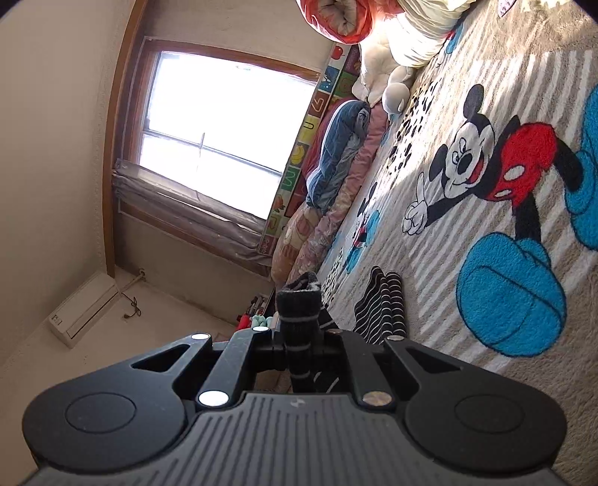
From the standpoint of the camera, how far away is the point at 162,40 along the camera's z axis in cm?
142.4

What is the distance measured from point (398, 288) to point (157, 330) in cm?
245.1

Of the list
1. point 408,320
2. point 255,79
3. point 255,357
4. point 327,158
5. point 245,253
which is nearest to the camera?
point 255,357

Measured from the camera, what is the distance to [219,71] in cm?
153.7

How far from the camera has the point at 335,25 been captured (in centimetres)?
54.2

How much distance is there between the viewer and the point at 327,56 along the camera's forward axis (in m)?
1.349

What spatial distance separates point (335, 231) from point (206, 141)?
3.889 ft

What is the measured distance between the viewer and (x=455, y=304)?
201mm

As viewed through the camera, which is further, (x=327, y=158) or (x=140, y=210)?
(x=140, y=210)

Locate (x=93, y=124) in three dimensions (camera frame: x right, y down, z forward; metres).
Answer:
(-1.508, -0.952, 1.516)

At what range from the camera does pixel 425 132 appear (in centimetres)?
45.6

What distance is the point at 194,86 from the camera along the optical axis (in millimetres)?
1620

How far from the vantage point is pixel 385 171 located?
0.714m

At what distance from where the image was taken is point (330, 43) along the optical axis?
1.302 meters

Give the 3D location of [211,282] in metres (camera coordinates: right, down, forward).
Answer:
(-0.752, 0.274, 2.422)

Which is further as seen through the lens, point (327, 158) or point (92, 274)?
point (92, 274)

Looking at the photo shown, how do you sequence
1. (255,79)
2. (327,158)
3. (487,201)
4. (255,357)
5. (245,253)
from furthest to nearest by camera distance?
(245,253)
(255,79)
(327,158)
(487,201)
(255,357)

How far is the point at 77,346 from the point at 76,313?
29.8 centimetres

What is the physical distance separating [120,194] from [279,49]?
1.783 metres

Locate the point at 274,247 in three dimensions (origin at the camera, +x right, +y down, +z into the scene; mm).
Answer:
(-149, -31, 1994)

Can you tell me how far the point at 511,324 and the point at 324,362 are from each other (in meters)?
0.127

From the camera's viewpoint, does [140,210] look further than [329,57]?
Yes

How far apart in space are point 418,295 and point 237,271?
211.4 centimetres
